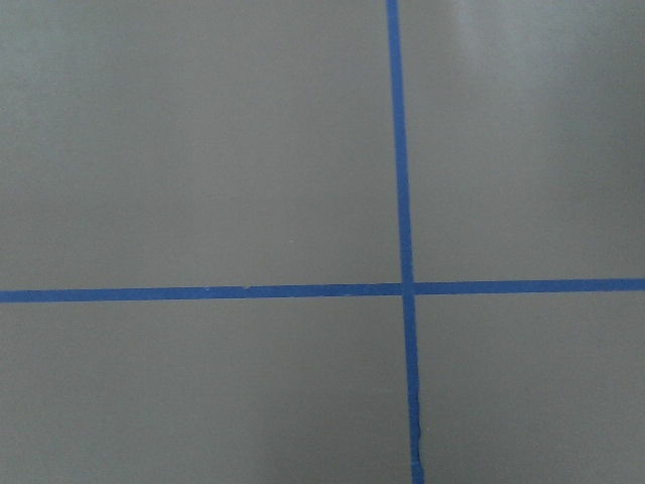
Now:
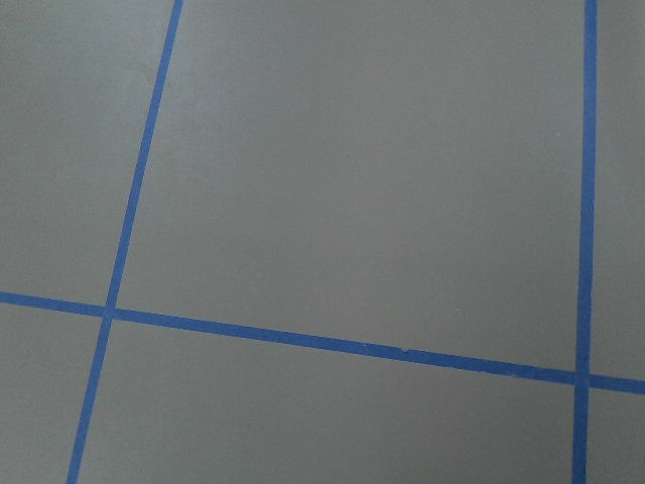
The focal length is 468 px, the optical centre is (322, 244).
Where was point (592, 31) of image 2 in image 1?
out of view
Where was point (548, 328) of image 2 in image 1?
[376, 247]
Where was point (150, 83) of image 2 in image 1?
out of view
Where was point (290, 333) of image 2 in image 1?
[130, 289]
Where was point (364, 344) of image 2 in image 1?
[206, 288]
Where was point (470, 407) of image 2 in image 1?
[312, 331]
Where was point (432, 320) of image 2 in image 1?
[270, 255]
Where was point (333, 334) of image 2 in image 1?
[174, 283]
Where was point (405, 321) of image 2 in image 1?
[244, 259]
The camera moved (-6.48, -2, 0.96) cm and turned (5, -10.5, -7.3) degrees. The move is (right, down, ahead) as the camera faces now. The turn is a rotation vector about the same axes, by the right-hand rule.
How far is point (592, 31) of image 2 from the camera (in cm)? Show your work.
Same point in image 1: out of view, so can't triangulate
Depth ≈ 40.9 cm
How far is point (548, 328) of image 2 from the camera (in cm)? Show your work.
Same point in image 1: (376, 247)
Lens distortion: small
With the camera's turn undone = (376, 247) rotated by (-5, 10.5, 7.3) degrees = (463, 302)
Parallax in x = 463 - 548 = -85 px
Pixels from centre = 463 - 322 = 141 px
Depth = (focal length * move right - pixels from centre * move ahead) / parallax = (468 * (-6.48) - 141 * 0.96) / (-85) = (-3032.64 - 135.36) / (-85) = -3168 / (-85) = 37.3 cm
